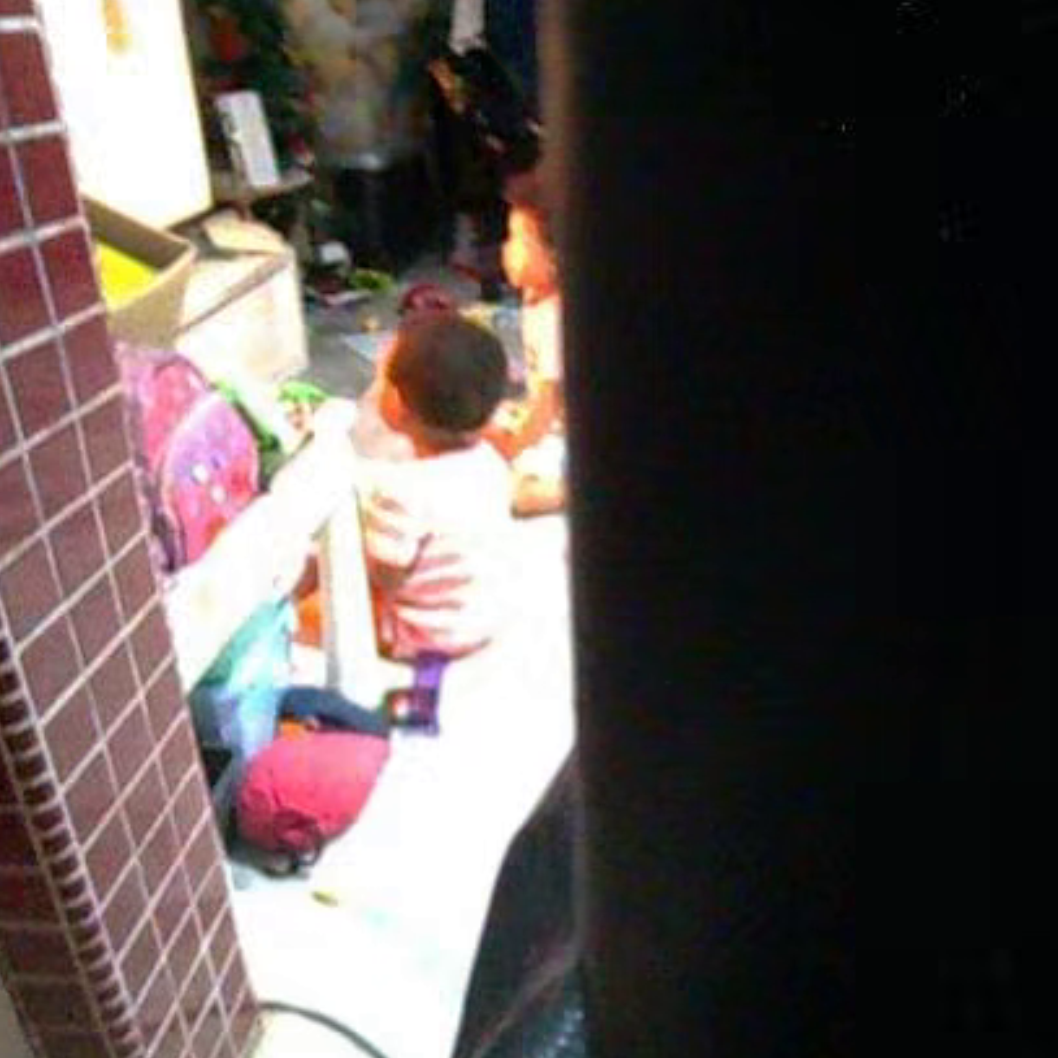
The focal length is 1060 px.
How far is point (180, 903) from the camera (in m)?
0.794
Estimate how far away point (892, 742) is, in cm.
6.4
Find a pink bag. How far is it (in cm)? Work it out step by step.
Location: (196, 443)
Edge pixels: (173, 351), (214, 536)
Size in the image = sqrt((214 - 173)**2 + (536 - 351)**2) = 189 px
True size ~ 17.3 cm
Distance from the camera = focal length * true size / size in the image = 1060 * 17.3 / 189 = 97.0 cm
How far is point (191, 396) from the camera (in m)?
0.924
